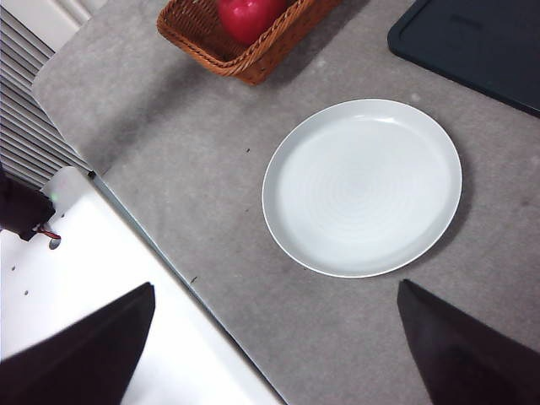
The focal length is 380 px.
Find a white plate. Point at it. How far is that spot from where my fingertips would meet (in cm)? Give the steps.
Where the fingertips would meet: pixel (279, 292), depth ≈ 12.3 cm
White plate: pixel (363, 186), depth ≈ 37.0 cm
Ahead = object depth - fingertip depth = 37.0 - 12.3 = 24.7 cm
Right of the fingertips ≈ 8.3 cm
Down from the fingertips ≈ -4.4 cm
Distance = sqrt(ahead^2 + right^2 + down^2) = sqrt(24.7^2 + 8.3^2 + (-4.4)^2) = 26.4 cm
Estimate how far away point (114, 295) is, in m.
0.43
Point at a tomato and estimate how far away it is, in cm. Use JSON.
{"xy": [250, 15], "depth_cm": 44.9}
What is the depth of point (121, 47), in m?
0.63
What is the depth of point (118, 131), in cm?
54.6
